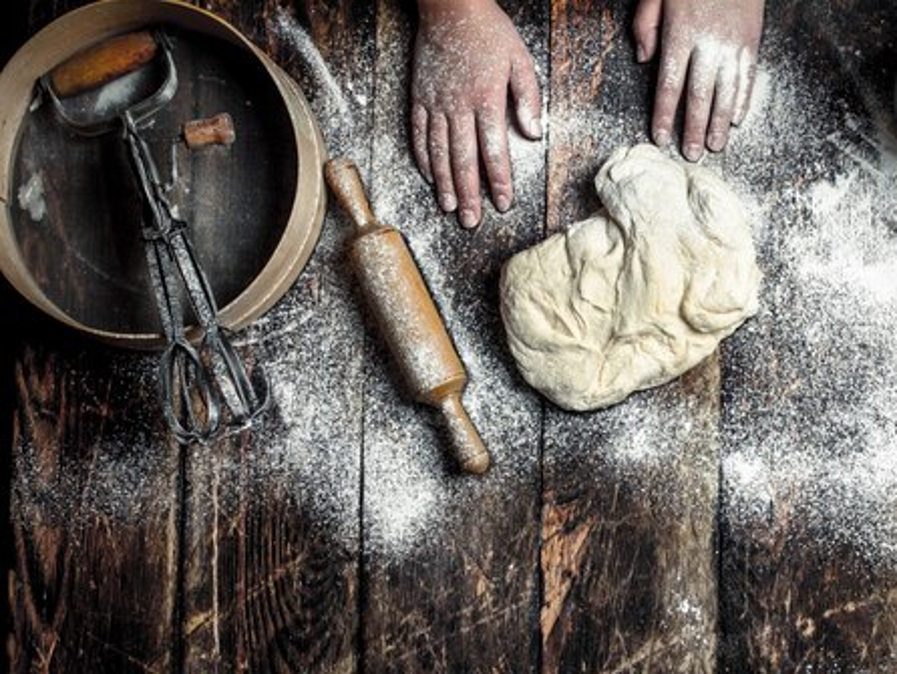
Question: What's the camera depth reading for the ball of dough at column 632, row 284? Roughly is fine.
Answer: 106 centimetres

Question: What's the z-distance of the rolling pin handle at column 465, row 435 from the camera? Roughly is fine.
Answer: 109 centimetres

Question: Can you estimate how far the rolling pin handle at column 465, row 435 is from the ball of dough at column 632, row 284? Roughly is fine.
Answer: 16 centimetres

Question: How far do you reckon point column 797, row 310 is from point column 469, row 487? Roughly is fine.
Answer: 27 centimetres

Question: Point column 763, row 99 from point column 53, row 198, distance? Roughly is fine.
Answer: 52 centimetres

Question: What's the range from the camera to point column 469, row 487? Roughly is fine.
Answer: 113 centimetres

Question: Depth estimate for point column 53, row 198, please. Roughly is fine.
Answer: 110 centimetres

